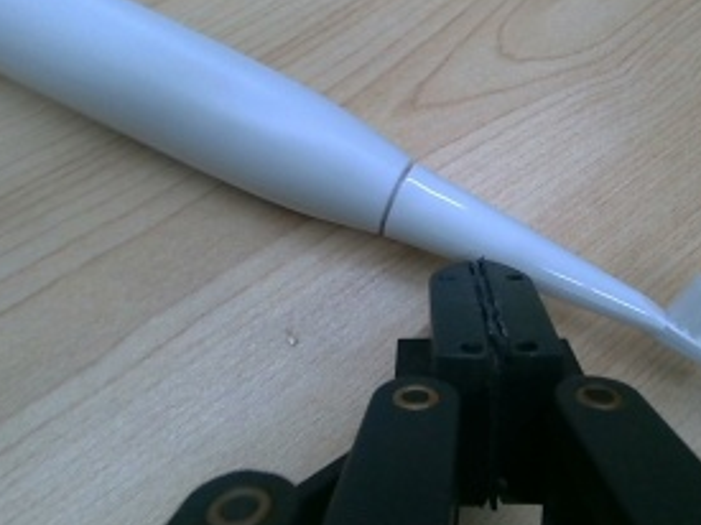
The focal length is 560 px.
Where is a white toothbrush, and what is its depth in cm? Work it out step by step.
Pixel: (44, 26)
Edges: (312, 215), (358, 121)
Span in pixels = √((358 − 312)² + (215 − 121)²) = 105 px
Actual span ≈ 2.1 cm
Distance from the camera = focal length × actual span ÷ span in pixels = 560 × 2.1 ÷ 105 = 11.2 cm
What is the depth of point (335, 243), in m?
0.12
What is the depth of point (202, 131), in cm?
10.7
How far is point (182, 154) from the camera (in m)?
0.11
